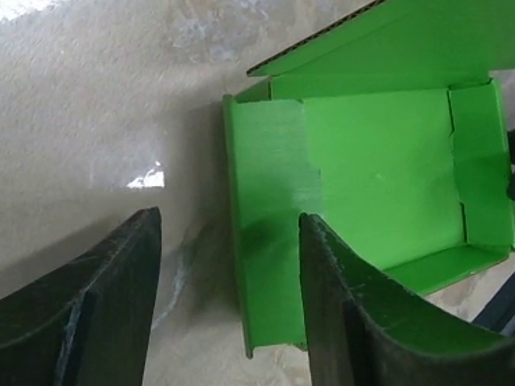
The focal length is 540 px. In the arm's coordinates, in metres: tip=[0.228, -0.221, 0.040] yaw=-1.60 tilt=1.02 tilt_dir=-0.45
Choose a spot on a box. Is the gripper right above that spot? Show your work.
Box: pixel (369, 130)
Going straight down, the gripper lands at: (179, 214)
Gap right in the picture ≈ 0.085 m
Gap up in the picture ≈ 0.029 m
Picture right, in the arm's axes = (cos(yaw), sin(yaw)) = (cos(-1.60), sin(-1.60)) = (-0.029, -1.000)
Picture up, in the arm's axes = (-sin(yaw), cos(yaw)) = (1.000, -0.029)
Move = gap right · picture right + gap up · picture up = 0.085 · (-0.029, -1.000) + 0.029 · (1.000, -0.029) = (0.027, -0.086) m
Target = tip + move = (0.228, -0.221) + (0.027, -0.086) = (0.255, -0.307) m
Length of the move = √(0.027² + (-0.086)²) = 0.090 m
Lined up (within 0.02 m)? 0.090 ≥ 0.02, so no
